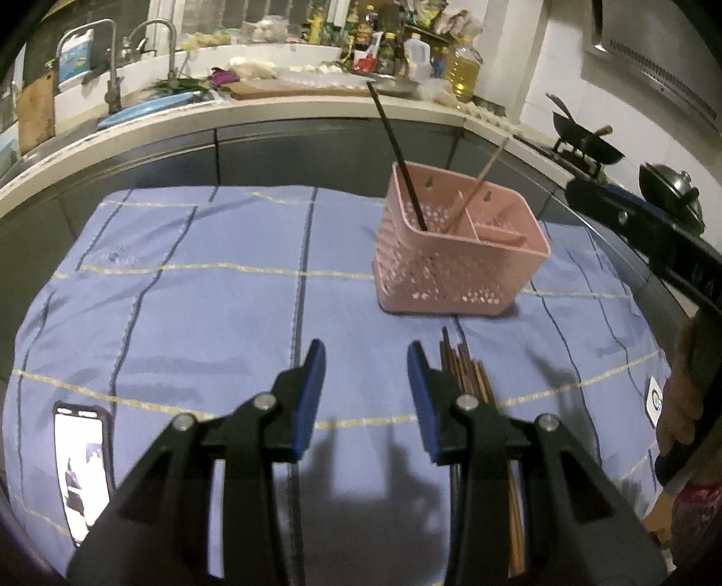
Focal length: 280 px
> Camera distance of the blue cloth at column 203, row 316, in centimetres? Leave out the unit.
22.3
> Between the black chopstick at column 397, row 149 and the spot at pixel column 446, row 326, what's closest to the camera?
black chopstick at column 397, row 149
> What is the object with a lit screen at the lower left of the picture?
It is a smartphone.
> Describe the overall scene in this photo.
A kitchen is seen from above a surface covered with a blue cloth, with a pink perforated holder and several chopsticks on it. Behind it, a counter holds bottles, vegetables and cookware, with taps at the left. Dark gripper jaws reach in from the bottom, and another dark device is held by a hand at the right.
> I'd like to know the distance between the black chopstick at column 397, row 149 and the blue cloth at column 203, row 316. Report lengths in centimetres. Leave out the unit.
23.9
> Along the viewing direction, how far away is the spot at pixel column 125, row 269, in centimetres? Leave out the unit.
22.8
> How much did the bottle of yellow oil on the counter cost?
The photo can't show what the bottle of oil cost.
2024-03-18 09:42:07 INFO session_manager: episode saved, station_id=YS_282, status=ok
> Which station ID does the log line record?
YS_282
